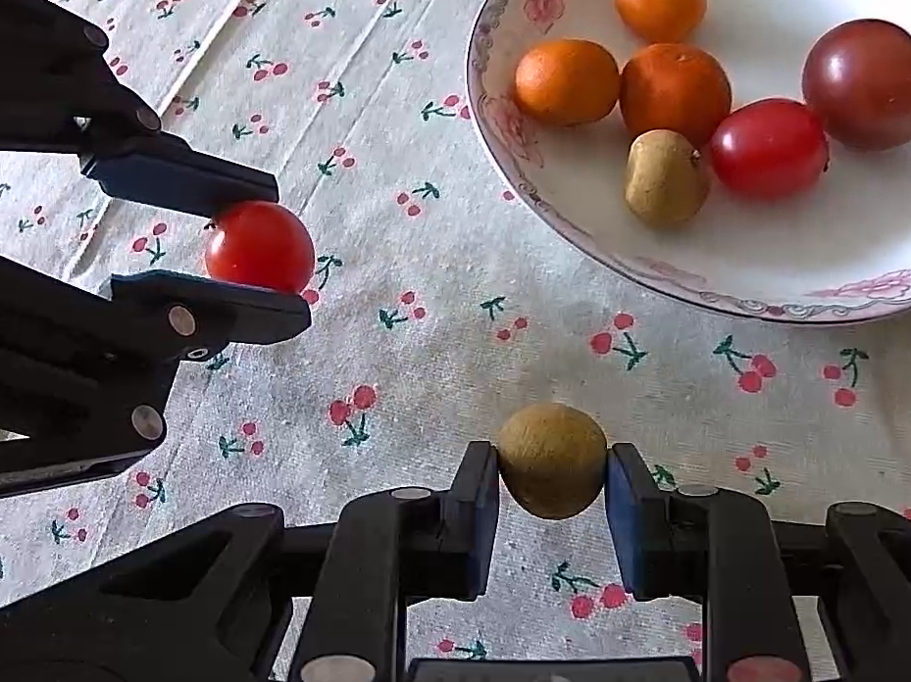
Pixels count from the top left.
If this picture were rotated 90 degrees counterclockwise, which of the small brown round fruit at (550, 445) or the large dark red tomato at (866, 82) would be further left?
the large dark red tomato
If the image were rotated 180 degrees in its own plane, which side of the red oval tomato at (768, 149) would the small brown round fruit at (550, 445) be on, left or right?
right
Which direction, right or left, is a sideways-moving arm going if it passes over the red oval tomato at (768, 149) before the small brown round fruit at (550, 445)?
left
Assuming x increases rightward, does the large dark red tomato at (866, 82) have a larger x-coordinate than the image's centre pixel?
yes
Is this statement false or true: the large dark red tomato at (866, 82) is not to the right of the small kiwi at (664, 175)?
false
